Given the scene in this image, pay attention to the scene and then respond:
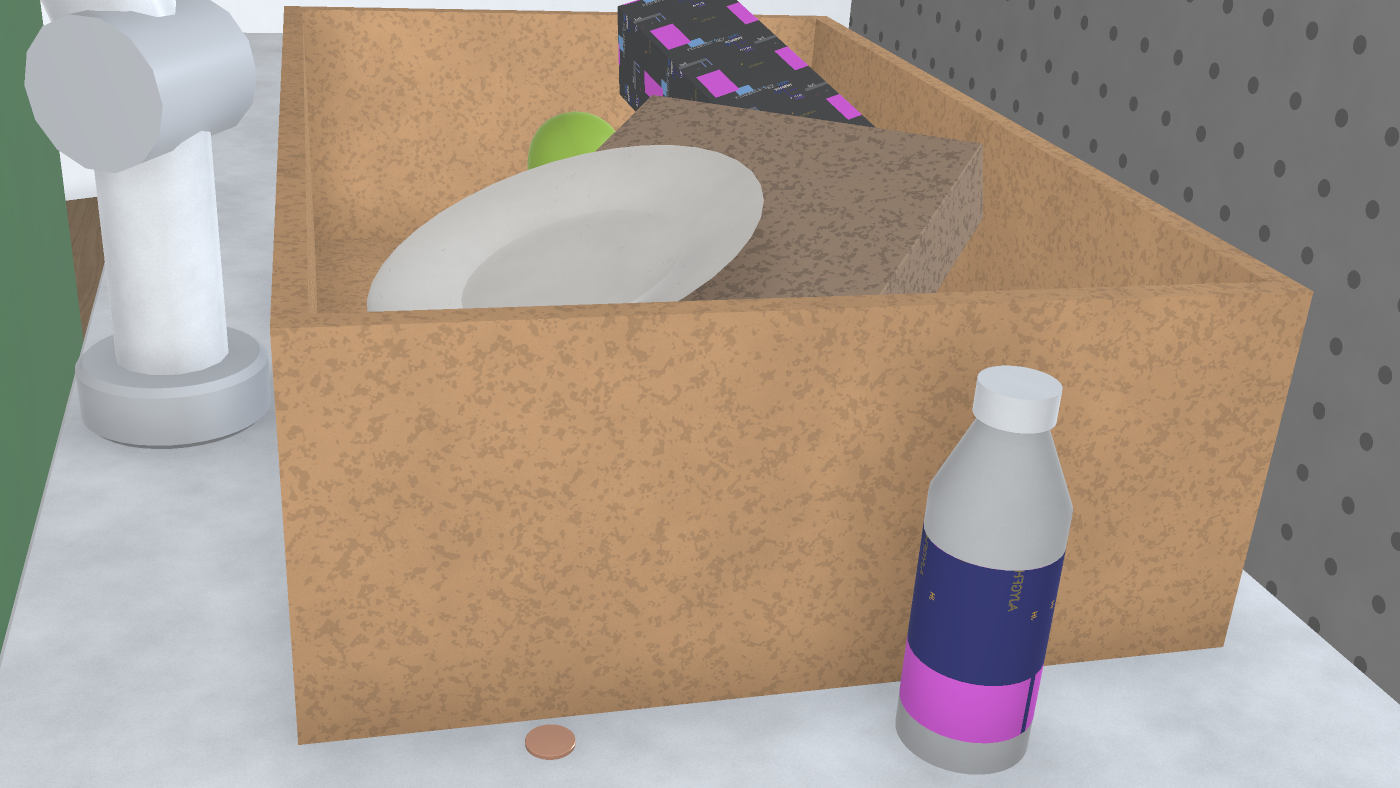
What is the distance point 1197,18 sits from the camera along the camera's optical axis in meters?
1.224

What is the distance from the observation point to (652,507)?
536 mm

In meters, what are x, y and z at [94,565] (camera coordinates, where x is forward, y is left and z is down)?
(0.645, 0.273, 0.077)

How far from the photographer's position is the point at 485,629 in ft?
1.773

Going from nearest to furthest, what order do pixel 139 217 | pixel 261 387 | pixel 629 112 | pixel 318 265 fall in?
pixel 139 217 < pixel 261 387 < pixel 318 265 < pixel 629 112

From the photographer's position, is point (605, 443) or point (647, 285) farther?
point (647, 285)

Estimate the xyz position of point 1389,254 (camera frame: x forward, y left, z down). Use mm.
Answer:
(1028, -496, -100)

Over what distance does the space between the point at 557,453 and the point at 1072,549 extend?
0.225 meters

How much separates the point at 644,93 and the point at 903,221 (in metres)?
0.293

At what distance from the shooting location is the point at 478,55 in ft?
3.384

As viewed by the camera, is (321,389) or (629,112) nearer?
(321,389)

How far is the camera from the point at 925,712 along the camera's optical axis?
1.799 ft

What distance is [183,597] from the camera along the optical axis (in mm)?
626

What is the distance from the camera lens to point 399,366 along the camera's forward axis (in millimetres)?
488

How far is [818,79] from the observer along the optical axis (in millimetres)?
846

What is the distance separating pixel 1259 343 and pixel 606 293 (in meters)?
0.271

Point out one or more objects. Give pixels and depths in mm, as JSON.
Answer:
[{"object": "plate", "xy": [580, 234], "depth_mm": 678}]

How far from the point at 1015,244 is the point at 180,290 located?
1.463 ft
